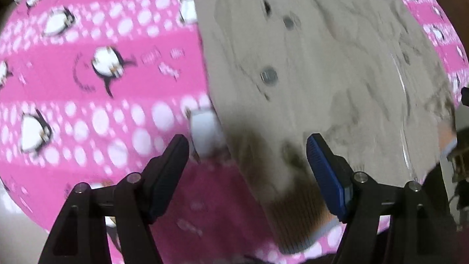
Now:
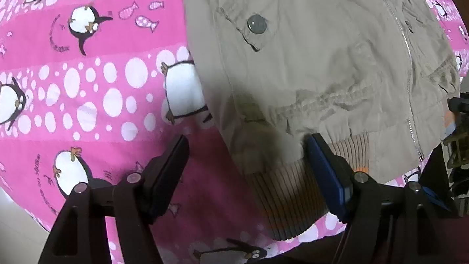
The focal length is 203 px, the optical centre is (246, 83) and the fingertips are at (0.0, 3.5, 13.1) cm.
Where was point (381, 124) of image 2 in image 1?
[376, 156]
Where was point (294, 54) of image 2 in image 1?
[300, 100]
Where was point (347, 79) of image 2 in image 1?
[346, 120]
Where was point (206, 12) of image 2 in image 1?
[224, 63]
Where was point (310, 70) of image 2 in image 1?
[314, 113]
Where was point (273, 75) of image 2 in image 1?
[283, 120]
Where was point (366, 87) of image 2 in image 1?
[362, 125]
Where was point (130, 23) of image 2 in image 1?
[154, 69]
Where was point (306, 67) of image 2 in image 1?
[311, 110]
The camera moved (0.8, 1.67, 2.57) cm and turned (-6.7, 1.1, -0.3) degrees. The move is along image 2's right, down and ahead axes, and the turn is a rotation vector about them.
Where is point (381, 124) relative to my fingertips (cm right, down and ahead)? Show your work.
Same point in image 1: (376, 156)
Lens distortion: too large to triangulate
Depth ≈ 14.4 cm
Right of the camera ≈ 11.6 cm
Down from the camera ≈ 3.5 cm
Offset = (right, down, depth) - fingertips = (11.6, 3.5, 14.4) - (0.0, 3.5, 13.1) = (11.6, 0.0, 1.3) cm
Is that point where the fingertips would close? no
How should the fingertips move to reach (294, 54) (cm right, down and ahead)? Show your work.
Same point in image 1: (300, 100)
Lens distortion: too large to triangulate
Depth ≈ 14.8 cm
Right of the camera = (x - centre x) * depth / focal length = (294 - 246) * 14.8 / 203 = 3.5 cm
Down from the camera = (y - centre y) * depth / focal length = (54 - 83) * 14.8 / 203 = -2.1 cm
Offset = (right, down, depth) - fingertips = (3.5, -2.1, 14.8) - (0.0, 3.5, 13.1) = (3.5, -5.6, 1.7) cm
Is that point where the fingertips would close? no
